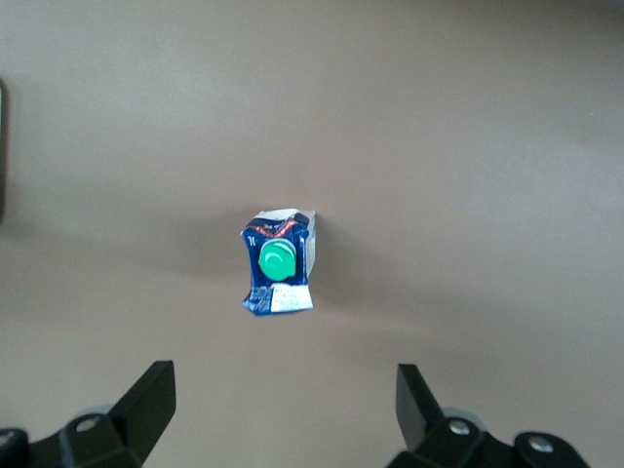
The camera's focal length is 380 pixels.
Q1. Do you know how far the fingertips are from the milk at pixel 279,264? (in centimeters)
A1. The gap is 15.9 cm.

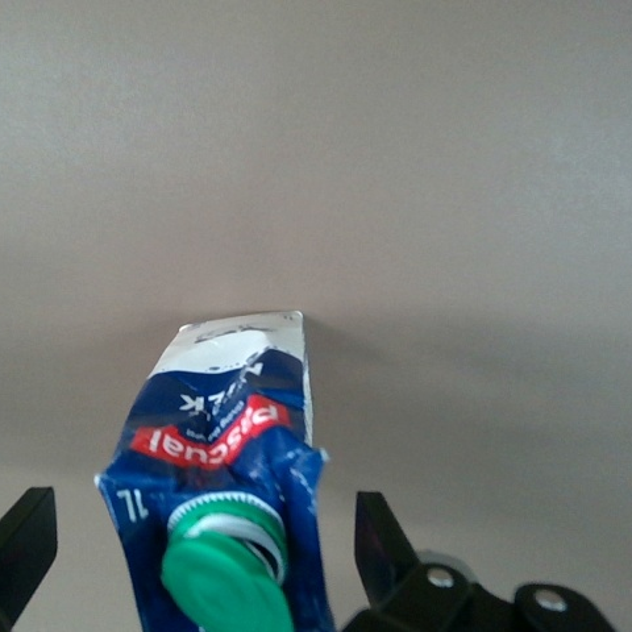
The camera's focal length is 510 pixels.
Q2. Do you know how far the fingertips are from the milk at pixel 221,448? (in centimeters)
A2. The gap is 3.0 cm.

